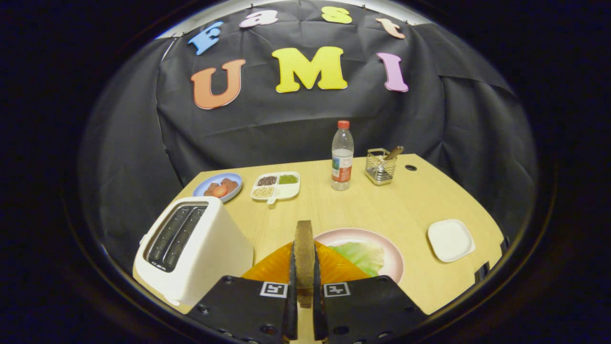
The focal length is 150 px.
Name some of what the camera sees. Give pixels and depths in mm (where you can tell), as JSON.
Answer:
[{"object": "wire basket", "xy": [380, 167]}, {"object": "white toaster", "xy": [191, 249]}, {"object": "small white square tray", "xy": [450, 239]}, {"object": "wooden table", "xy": [372, 206], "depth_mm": 398}, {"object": "pink plate", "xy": [393, 255], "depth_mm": 224}, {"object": "water bottle", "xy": [342, 157]}]

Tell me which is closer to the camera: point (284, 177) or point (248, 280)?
point (248, 280)

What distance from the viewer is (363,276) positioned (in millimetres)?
74

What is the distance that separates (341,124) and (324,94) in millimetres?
399

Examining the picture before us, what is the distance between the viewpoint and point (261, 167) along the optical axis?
683mm

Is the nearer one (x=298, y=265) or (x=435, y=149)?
(x=298, y=265)

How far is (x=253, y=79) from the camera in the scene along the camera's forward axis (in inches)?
22.35

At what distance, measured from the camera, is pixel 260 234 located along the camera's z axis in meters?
0.327

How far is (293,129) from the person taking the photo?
723 mm

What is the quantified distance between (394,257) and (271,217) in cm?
31.2

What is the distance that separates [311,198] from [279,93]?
580 mm

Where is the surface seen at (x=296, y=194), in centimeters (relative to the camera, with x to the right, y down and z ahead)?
(-3.9, 6.4, 45.4)

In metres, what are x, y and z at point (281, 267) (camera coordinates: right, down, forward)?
(-0.020, 0.076, 0.090)

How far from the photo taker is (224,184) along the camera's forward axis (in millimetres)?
516

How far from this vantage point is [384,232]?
11.84 inches

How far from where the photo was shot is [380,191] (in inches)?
18.07

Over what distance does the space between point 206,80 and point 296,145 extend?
0.680 metres

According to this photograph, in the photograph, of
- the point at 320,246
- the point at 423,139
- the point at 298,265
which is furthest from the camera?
the point at 423,139
